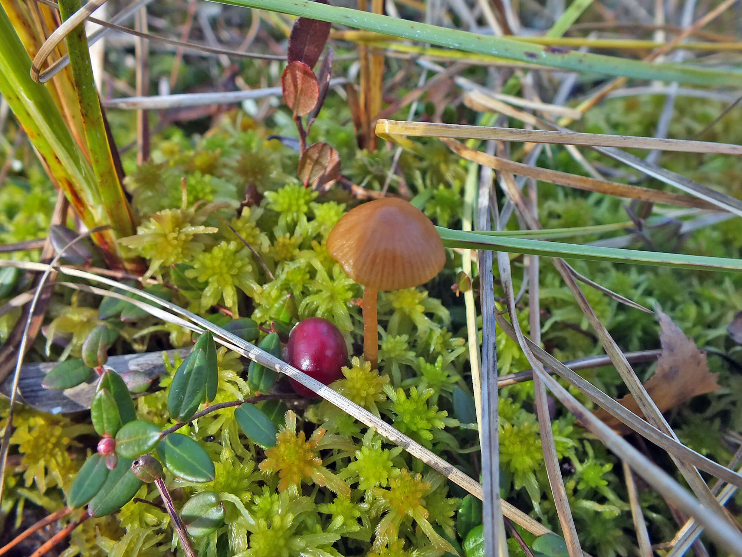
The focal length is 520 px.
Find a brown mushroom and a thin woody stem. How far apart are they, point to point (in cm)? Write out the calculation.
Brown mushroom: pixel (385, 254), depth ≈ 7.8 cm
Thin woody stem: pixel (227, 405), depth ≈ 8.7 cm
Offset across the image ≈ 3.6 cm
Depth offset = 8.7 - 7.8 = 0.9 cm
Straight-line distance = √(offset across the image² + depth offset²) = √(3.6² + 0.9²) = 3.7 cm
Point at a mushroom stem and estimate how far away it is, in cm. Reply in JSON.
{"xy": [370, 326], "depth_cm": 9.1}
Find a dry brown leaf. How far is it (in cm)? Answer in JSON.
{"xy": [670, 375], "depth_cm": 10.0}
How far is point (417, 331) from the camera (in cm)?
10.4
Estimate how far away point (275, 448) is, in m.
0.085
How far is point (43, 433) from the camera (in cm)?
9.5
